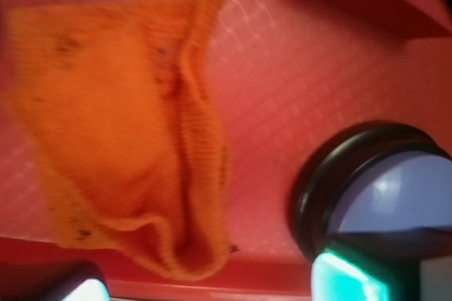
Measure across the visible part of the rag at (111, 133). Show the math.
Physical span ≈ 6.5 cm
Edges: (26, 135), (220, 131)
Span in pixels = √((220 − 26)² + (135 − 131)²) = 194 px
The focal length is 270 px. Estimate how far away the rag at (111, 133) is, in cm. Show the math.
Depth = focal length × physical span / span in pixels = 270 × 6.5 / 194 = 9.0 cm
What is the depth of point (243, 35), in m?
0.11
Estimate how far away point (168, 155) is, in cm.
9.9
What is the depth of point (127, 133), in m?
0.09
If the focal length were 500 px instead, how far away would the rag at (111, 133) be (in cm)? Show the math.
Depth = focal length × physical span / span in pixels = 500 × 6.5 / 194 = 16.8 cm
